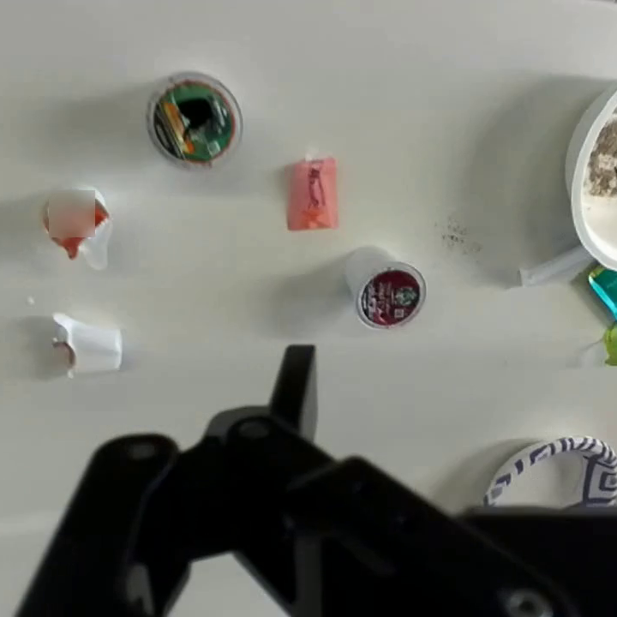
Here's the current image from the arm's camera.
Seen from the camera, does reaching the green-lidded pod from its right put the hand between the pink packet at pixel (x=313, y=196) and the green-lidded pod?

yes

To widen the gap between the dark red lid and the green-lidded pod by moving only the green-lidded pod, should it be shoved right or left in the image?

left

